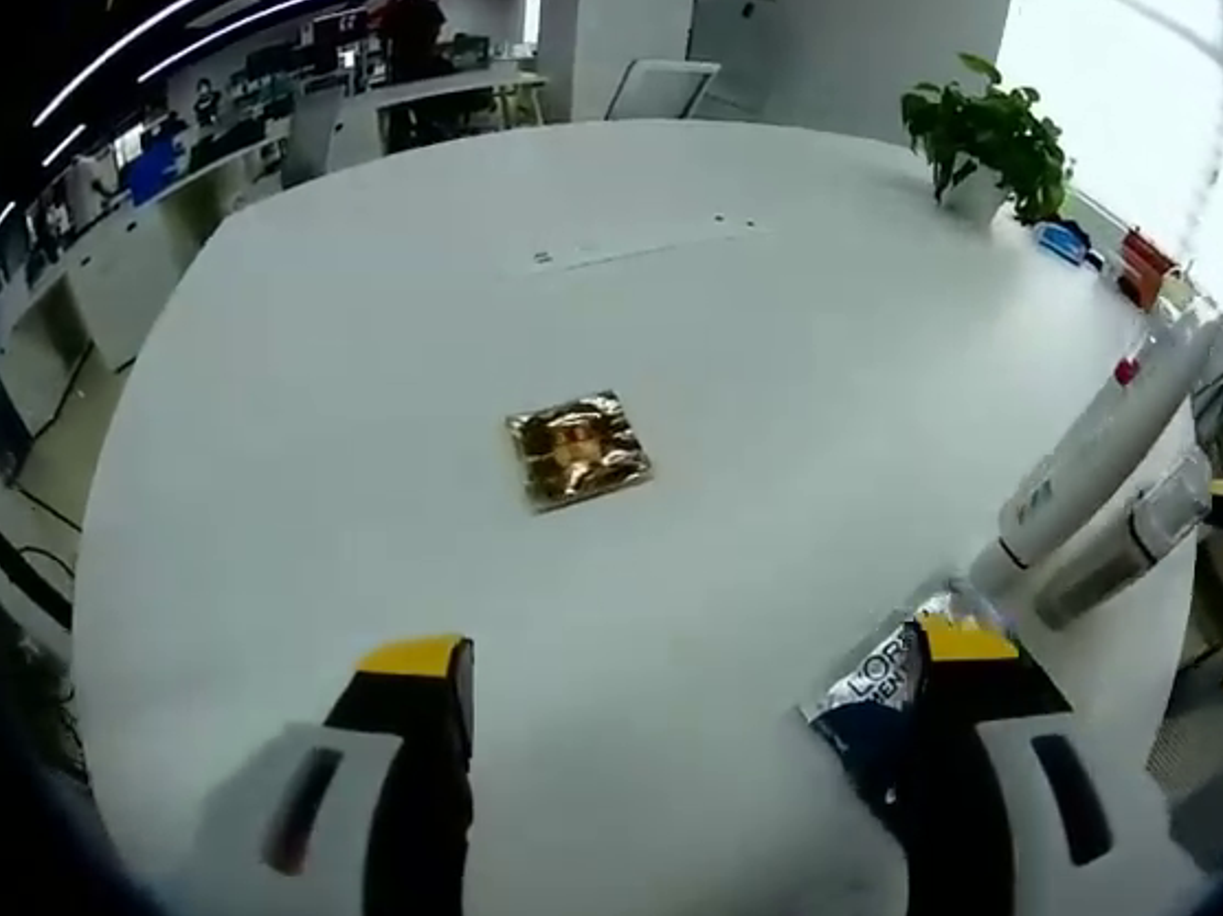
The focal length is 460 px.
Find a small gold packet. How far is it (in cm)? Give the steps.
Position in the image: (582, 451)
Opposite edges: (524, 465), (636, 433)
Apparent size = √((636 − 524)² + (465 − 433)²) = 116 px
Real size ≈ 6.2 cm
Distance = focal length × real size / apparent size = 460 × 6.2 / 116 = 24.6 cm
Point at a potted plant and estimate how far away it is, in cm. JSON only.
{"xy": [991, 150], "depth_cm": 57.4}
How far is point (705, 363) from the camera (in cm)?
29.9
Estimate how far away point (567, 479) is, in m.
0.23
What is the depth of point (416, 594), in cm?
17.1
